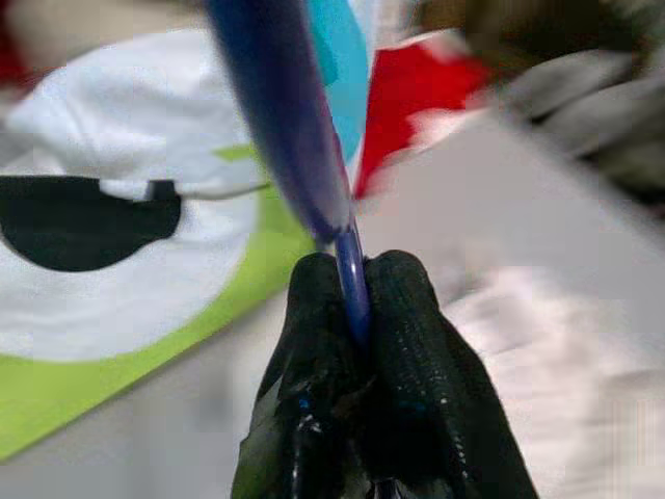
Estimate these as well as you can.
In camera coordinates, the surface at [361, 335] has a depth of 71 millimeters.
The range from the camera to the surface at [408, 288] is 74 millimeters.
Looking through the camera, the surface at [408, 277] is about 77 millimeters away.
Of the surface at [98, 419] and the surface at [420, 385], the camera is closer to the surface at [420, 385].
